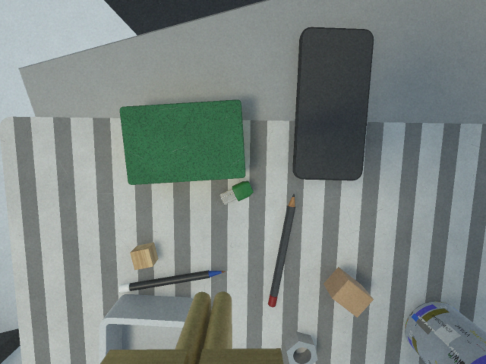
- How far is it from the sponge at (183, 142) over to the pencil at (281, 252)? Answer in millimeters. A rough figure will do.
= 159
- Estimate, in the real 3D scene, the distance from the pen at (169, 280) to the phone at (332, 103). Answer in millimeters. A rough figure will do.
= 258
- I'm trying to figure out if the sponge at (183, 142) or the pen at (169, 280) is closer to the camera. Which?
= sponge
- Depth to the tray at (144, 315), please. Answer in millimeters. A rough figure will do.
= 291
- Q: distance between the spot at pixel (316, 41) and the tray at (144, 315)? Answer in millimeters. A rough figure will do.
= 326
